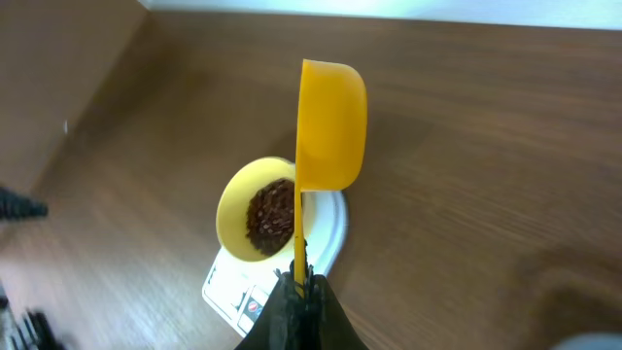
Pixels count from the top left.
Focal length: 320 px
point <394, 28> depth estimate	46.2 cm
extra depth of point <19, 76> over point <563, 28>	42.0 cm
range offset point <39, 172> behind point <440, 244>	53.4 cm
